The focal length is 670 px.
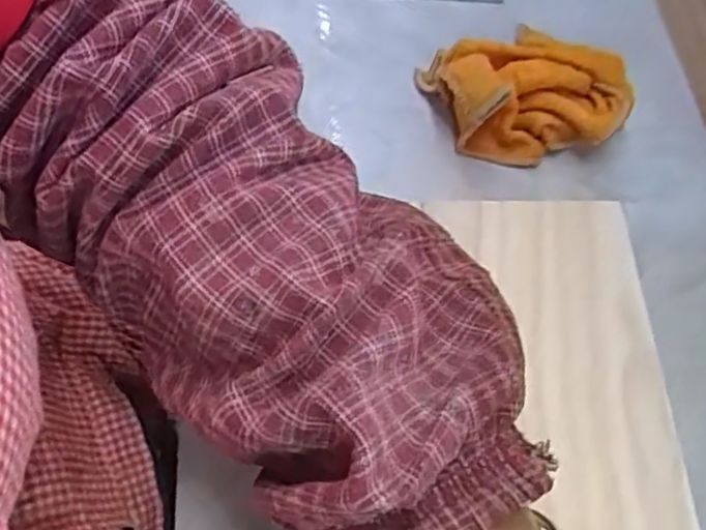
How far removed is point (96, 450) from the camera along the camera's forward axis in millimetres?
279

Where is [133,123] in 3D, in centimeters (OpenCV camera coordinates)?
(-6.0, -3.9, 18.3)

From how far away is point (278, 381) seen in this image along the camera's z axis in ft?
0.58

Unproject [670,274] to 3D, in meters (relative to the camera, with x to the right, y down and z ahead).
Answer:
(0.167, 0.005, 0.351)

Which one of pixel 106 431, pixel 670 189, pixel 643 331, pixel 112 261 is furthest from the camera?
pixel 670 189

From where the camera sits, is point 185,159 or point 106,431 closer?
point 185,159

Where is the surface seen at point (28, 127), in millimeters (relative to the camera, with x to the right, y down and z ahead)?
(-88, -37, 180)

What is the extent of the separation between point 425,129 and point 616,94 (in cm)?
11.1

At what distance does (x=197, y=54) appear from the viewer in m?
0.20

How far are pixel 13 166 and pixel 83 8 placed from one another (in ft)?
0.16

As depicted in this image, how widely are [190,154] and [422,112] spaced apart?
0.23m

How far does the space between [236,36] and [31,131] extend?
6.5cm

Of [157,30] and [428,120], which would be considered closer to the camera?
[157,30]

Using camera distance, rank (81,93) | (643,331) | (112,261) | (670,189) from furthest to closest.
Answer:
1. (670,189)
2. (643,331)
3. (112,261)
4. (81,93)

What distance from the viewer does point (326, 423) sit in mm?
162

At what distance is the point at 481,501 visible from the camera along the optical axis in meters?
0.17

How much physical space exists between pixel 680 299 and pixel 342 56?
241 millimetres

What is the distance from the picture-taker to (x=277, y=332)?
180 mm

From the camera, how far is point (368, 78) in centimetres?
40.8

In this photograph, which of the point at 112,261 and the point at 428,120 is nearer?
the point at 112,261

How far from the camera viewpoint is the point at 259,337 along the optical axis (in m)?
0.18

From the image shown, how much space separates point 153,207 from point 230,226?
0.91 inches

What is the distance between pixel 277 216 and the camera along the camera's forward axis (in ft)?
0.62
